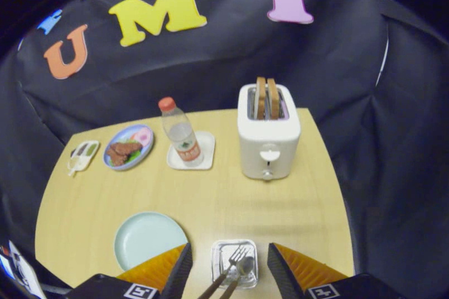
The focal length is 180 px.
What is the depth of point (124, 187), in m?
0.460
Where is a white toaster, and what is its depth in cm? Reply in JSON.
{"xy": [268, 135], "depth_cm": 31.1}
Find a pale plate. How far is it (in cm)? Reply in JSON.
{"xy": [149, 234], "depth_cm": 36.4}
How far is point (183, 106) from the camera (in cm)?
70.7
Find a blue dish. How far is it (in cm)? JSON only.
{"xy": [134, 134], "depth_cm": 57.6}
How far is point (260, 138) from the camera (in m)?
0.314
